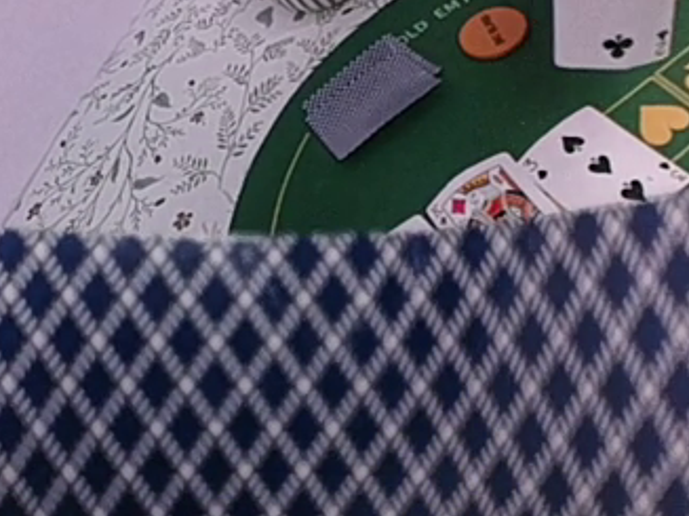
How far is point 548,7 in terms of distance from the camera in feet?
1.506

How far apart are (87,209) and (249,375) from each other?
0.564m

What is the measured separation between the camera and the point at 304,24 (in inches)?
22.68

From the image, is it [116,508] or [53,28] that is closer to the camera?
[116,508]

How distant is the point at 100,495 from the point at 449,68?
0.456 m

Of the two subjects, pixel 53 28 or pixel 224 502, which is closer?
pixel 224 502

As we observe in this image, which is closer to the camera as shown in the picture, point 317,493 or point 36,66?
point 317,493

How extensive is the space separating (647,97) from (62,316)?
407 mm

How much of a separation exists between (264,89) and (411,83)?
13.4 cm

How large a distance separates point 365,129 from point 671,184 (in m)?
0.199

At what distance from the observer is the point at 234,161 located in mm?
518

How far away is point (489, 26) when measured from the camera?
1.543 feet

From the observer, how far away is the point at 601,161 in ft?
1.232

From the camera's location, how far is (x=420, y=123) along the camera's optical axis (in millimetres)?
456

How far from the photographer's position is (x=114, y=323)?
4.8 cm

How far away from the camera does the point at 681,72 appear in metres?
0.387

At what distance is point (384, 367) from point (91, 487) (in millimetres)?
23

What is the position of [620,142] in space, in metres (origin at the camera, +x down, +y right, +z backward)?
(-0.064, 0.154, -0.378)

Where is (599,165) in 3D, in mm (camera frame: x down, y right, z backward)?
(-51, 140, -375)

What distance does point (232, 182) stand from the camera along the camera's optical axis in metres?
0.507

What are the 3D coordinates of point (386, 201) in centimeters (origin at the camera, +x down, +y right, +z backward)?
(-3.4, 2.6, -43.3)
